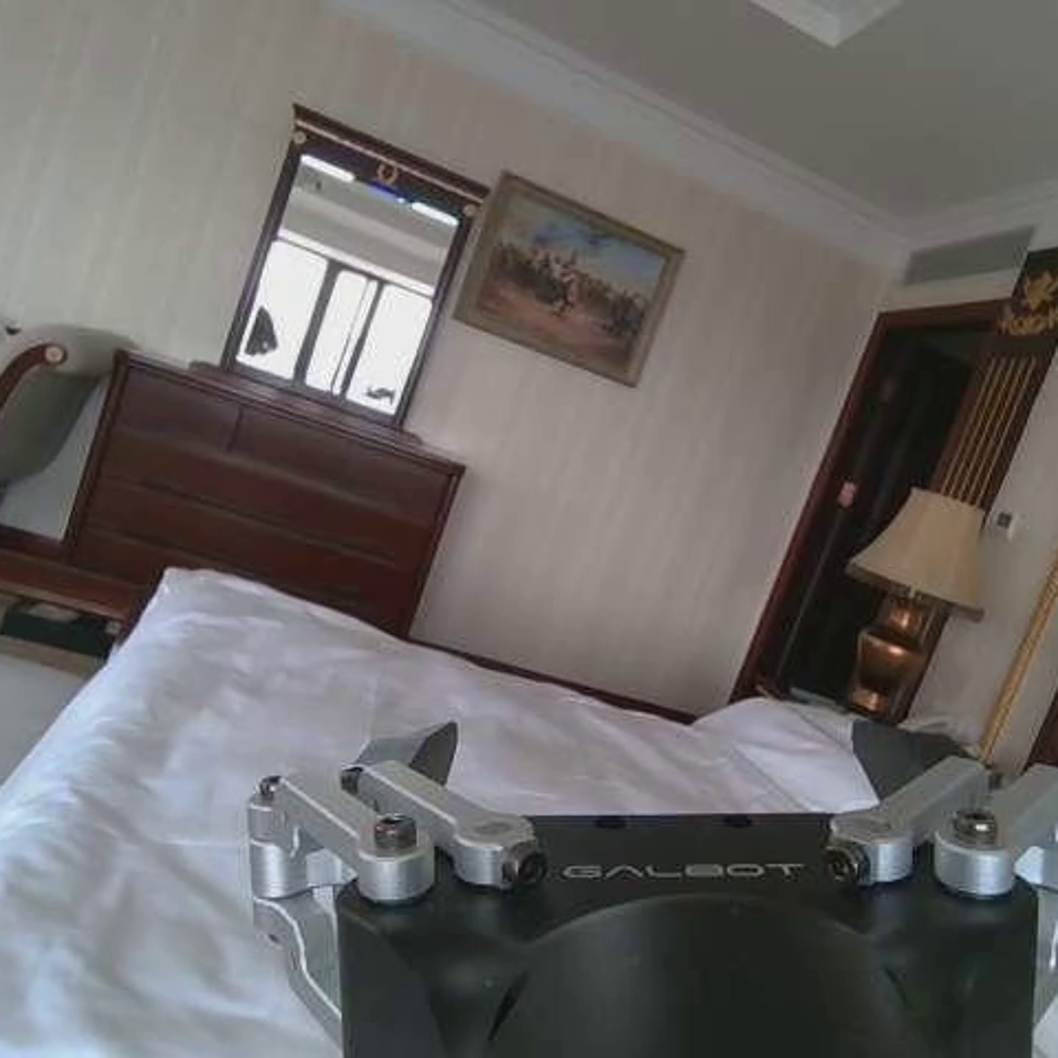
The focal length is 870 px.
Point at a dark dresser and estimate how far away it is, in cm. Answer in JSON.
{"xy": [217, 468], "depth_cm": 282.6}
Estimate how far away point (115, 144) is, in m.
2.981
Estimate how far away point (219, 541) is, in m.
2.865
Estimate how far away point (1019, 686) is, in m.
2.477
